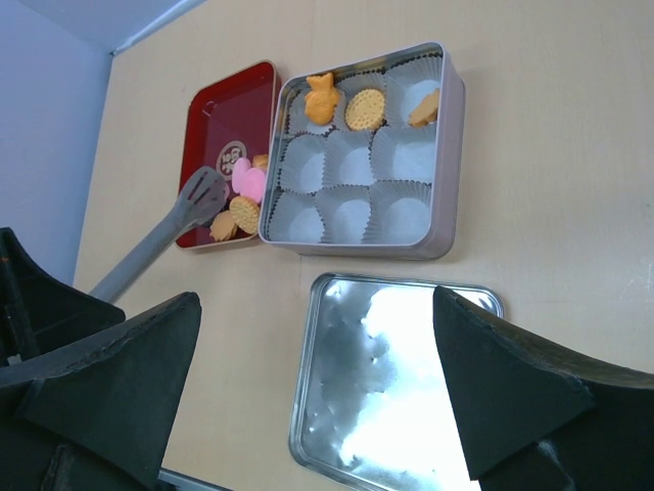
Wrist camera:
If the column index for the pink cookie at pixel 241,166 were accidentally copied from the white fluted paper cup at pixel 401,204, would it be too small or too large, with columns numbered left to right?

too large

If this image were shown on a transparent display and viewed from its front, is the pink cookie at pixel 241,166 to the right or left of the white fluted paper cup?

left

